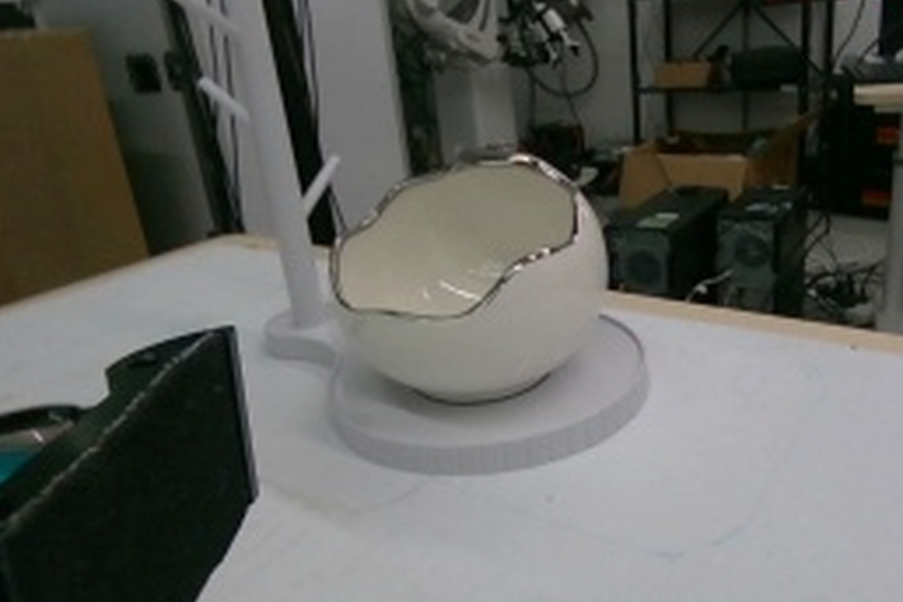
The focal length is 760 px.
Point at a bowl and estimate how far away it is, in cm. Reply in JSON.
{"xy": [470, 267], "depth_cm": 41.2}
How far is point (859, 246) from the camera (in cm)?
244.7
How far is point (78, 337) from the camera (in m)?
0.535
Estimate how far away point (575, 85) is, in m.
3.414
